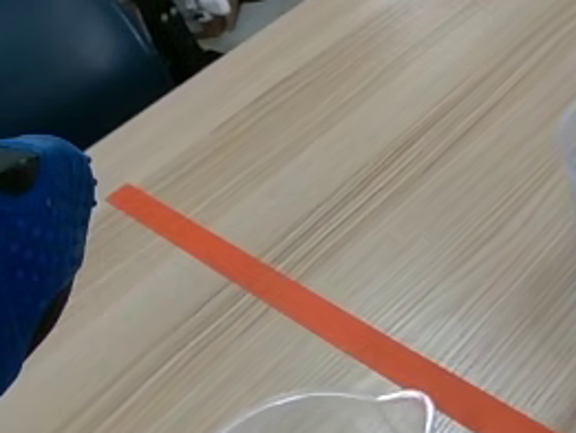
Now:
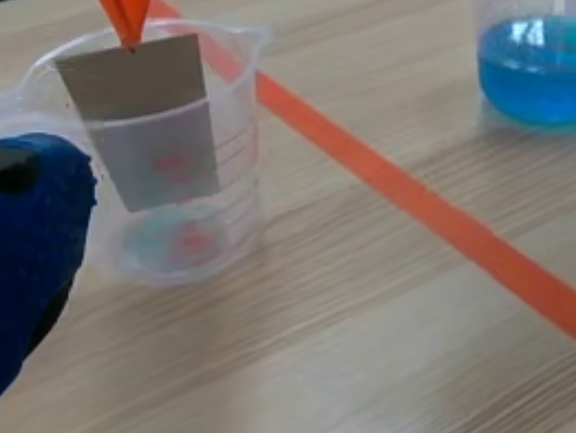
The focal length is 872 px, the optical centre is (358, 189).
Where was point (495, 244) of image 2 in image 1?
out of view
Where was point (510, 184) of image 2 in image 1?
out of view
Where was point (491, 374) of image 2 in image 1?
out of view
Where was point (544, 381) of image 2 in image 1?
out of view
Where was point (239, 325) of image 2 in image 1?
out of view
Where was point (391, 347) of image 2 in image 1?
out of view
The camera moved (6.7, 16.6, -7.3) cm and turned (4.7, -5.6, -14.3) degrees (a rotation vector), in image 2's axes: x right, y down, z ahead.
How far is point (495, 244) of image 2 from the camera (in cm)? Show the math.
Match in image 1: out of view, so can't triangulate
Estimated depth ~ 37.3 cm
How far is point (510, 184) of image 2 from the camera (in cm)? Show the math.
Match in image 1: out of view, so can't triangulate
Estimated depth ~ 41.2 cm
